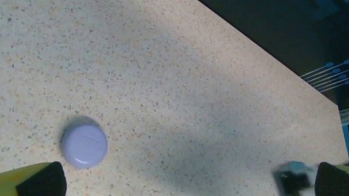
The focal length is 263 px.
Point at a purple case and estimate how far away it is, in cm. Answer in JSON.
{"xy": [83, 146], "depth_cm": 28.0}
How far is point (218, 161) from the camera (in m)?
0.429
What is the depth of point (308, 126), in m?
0.673
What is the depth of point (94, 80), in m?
0.338
